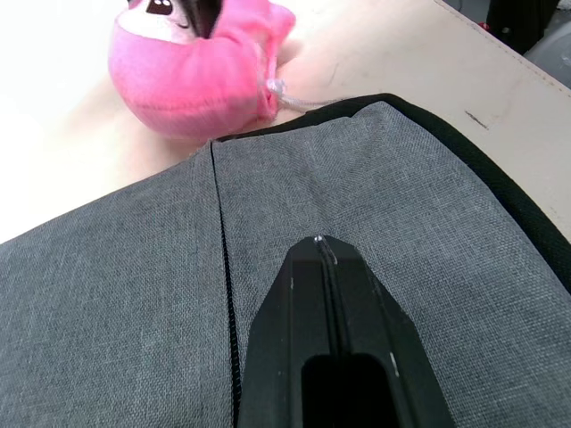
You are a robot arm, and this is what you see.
### What distance separates the surface at (451, 302) from the camera (metres)? No need to be exact. Answer in a sentence.
From where the picture was taken, the surface at (451, 302) is about 0.08 meters away.

### Range to the surface at (153, 233) (metres)? No need to be exact. Answer in a sentence.
The depth of the surface at (153, 233) is 0.11 meters.

### I'm wondering how far the surface at (148, 156) is from the surface at (520, 370). [metres] No need to be exact. Answer in a sentence.
The segment joining the surface at (520, 370) and the surface at (148, 156) has a length of 0.17 meters.

### What's the camera's distance to the surface at (181, 108) (metres)? No need to be exact. Answer in a sentence.
The picture puts the surface at (181, 108) at a depth of 0.15 meters.

### camera to the surface at (347, 235) distance pls
[metres] No need to be exact. Answer in a sentence.
The surface at (347, 235) sits 0.10 meters from the camera.

### distance from the surface at (347, 235) to the surface at (451, 302) (metres)? No need to be exact. Answer in a sentence.
Measured in 3D, the distance from the surface at (347, 235) to the surface at (451, 302) is 0.03 meters.

### camera to the surface at (148, 156) distance pls
[metres] No need to be exact. Answer in a sentence.
From the viewpoint of this photo, the surface at (148, 156) is 0.18 meters away.

### What's the range from the camera to the surface at (520, 370) (metres)? No need to be exact. Answer in a sentence.
From the viewpoint of this photo, the surface at (520, 370) is 0.07 meters away.

